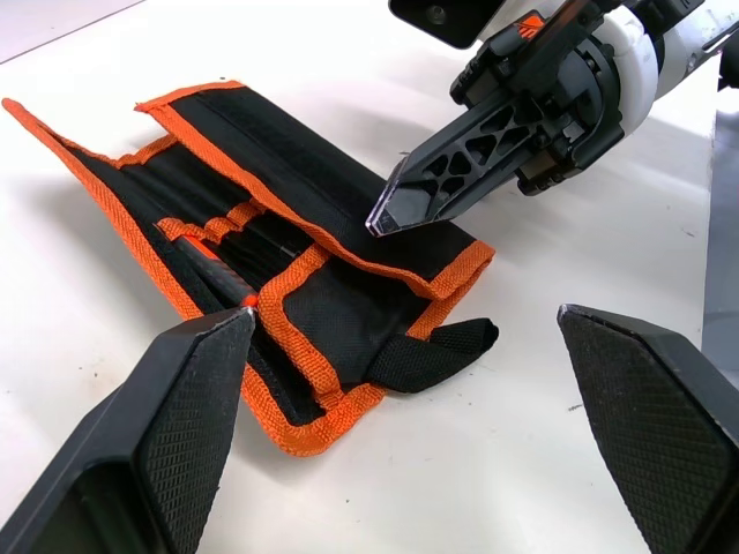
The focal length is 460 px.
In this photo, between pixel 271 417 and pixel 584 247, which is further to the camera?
pixel 584 247

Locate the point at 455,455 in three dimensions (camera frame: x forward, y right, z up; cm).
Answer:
(15.0, 2.9, -5.9)

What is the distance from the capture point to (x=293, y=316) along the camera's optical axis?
16.6 cm

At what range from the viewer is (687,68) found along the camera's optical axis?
0.631 ft

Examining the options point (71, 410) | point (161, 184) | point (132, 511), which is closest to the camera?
point (132, 511)

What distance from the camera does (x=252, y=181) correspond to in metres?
0.194

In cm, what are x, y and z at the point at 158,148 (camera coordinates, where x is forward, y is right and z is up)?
(21.0, -9.9, 6.0)

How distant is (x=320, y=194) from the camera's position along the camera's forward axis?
0.648 ft

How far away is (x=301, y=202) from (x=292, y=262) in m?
0.029

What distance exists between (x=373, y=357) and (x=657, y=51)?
0.557 ft

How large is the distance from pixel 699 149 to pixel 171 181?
1.002 ft

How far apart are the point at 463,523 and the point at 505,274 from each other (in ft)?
0.327

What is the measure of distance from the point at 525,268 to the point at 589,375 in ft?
0.371

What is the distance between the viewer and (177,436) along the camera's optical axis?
0.213 feet

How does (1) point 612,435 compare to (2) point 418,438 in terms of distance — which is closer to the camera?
(1) point 612,435

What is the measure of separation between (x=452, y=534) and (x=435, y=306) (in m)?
0.082

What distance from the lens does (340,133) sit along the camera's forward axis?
23.9cm

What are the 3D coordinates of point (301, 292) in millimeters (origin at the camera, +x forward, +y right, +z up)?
(173, -26, -6)

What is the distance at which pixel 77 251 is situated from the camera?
0.176m

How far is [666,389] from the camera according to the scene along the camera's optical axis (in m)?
0.067

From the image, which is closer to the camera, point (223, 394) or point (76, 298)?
point (223, 394)

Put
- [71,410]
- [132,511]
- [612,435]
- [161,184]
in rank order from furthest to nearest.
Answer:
[161,184] → [71,410] → [612,435] → [132,511]

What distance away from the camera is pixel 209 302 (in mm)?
164
